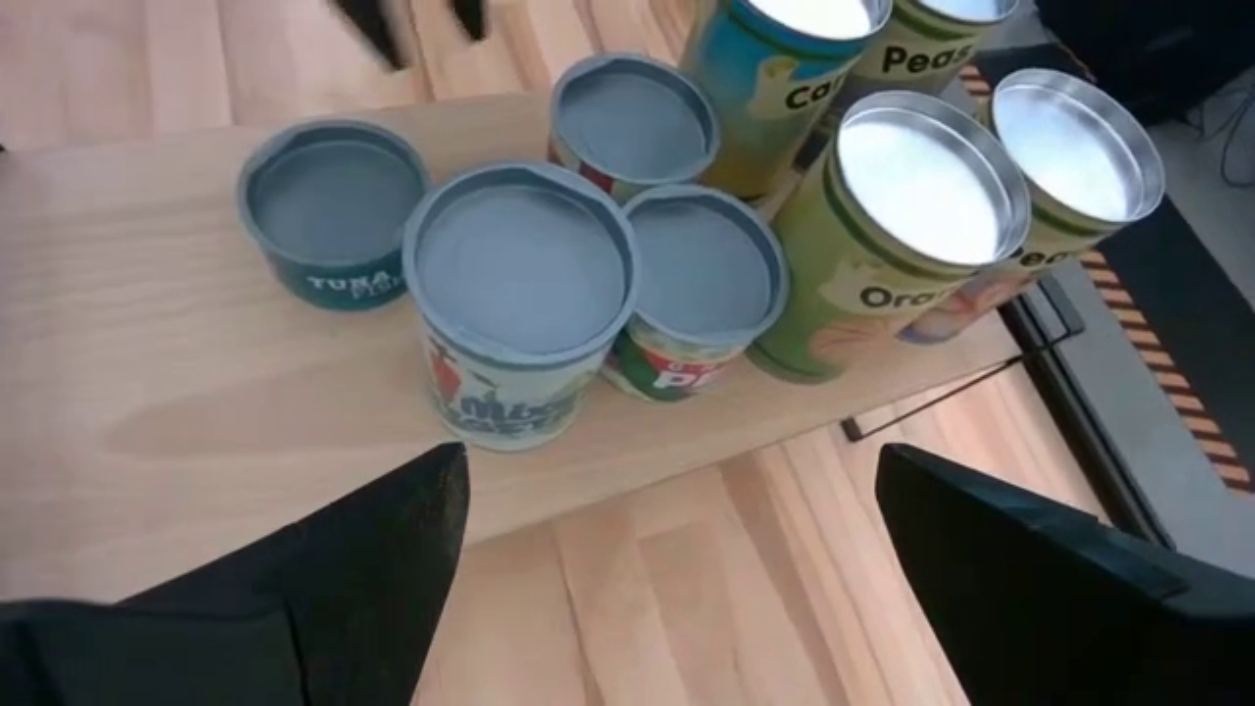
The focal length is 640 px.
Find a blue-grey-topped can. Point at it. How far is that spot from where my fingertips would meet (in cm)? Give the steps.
Where the fingertips would meet: pixel (687, 466), depth ≈ 10.9 cm
Blue-grey-topped can: pixel (334, 177), depth ≈ 23.4 cm
Ahead = object depth - fingertip depth = 23.4 - 10.9 = 12.5 cm
Right of the fingertips ≈ -11.8 cm
Down from the fingertips ≈ -8.5 cm
Straight-line distance = √(ahead² + right² + down²) = √(12.5² + (-11.8)² + (-8.5)²) = 19.2 cm
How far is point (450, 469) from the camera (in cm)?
9.4
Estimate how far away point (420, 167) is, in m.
0.237
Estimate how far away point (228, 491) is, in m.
0.208
